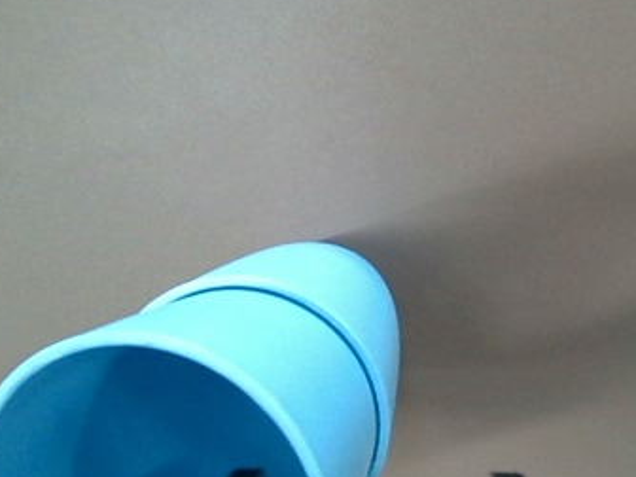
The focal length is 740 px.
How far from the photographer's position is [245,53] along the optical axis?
0.29 m

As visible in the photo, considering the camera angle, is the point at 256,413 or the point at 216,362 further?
the point at 256,413

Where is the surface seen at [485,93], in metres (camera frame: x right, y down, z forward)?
(0.063, -0.055, 0.271)

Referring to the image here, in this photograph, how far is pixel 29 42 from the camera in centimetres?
30.7

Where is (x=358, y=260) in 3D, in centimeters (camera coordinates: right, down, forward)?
(1.6, 0.8, 28.6)

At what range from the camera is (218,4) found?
0.944ft

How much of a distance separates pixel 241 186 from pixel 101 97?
0.07 metres

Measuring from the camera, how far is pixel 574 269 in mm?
275

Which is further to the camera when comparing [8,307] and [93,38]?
[8,307]

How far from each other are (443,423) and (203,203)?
0.435ft

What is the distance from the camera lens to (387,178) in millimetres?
285

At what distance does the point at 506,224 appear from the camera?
0.28 m

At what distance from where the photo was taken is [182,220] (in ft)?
1.00

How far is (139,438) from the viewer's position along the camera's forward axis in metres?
0.20

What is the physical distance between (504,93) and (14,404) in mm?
192

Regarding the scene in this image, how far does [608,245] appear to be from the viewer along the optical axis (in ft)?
0.89

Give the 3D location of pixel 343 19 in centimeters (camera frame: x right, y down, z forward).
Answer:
(1.0, -8.2, 27.8)

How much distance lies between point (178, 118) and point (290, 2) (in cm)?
6.3

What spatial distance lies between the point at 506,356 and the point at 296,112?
12.7 cm

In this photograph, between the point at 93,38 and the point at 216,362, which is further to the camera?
the point at 93,38

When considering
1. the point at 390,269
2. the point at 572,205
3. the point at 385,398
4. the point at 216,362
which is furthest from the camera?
the point at 390,269

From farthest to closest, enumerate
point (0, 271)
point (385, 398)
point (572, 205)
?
point (0, 271) → point (572, 205) → point (385, 398)

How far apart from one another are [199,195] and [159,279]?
39 millimetres
